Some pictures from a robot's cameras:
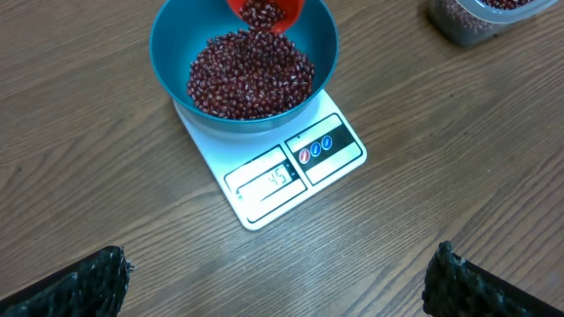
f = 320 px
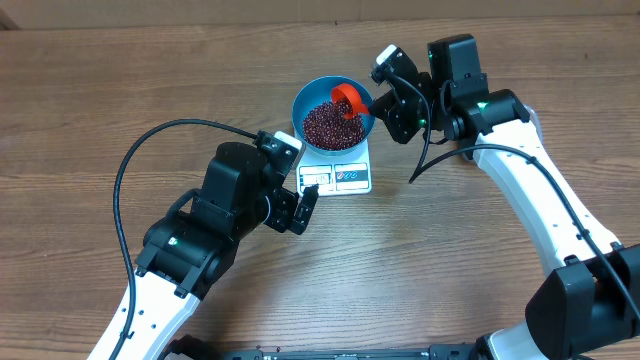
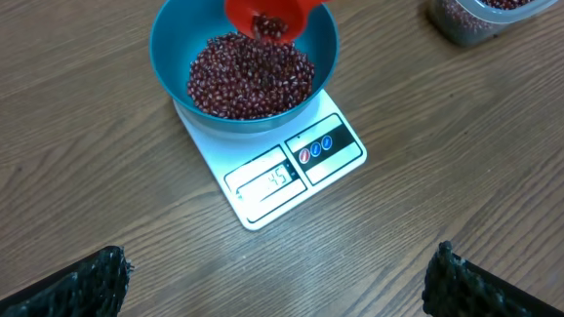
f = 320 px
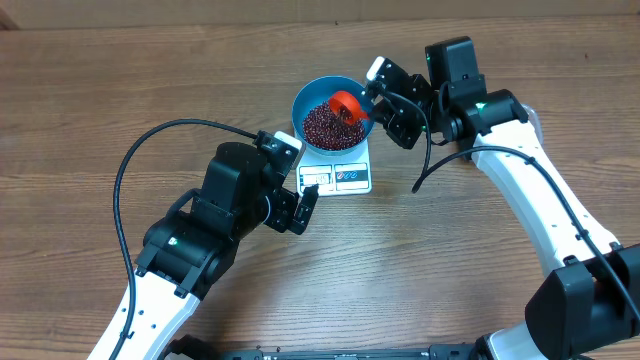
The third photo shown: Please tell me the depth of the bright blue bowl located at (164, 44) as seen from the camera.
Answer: 28.9 centimetres
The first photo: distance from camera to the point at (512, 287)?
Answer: 7.0 centimetres
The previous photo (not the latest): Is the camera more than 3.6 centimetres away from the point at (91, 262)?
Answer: yep
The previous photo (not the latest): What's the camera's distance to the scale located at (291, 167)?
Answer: 32.9 centimetres
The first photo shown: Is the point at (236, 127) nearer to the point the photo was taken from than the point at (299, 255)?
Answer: yep
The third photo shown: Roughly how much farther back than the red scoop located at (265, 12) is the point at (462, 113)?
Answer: 12.8 centimetres
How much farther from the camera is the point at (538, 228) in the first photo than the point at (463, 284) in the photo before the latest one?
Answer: 25.6 centimetres
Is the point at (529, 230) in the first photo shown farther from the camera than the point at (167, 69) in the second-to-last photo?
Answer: yep
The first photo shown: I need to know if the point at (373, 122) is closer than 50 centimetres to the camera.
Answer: yep
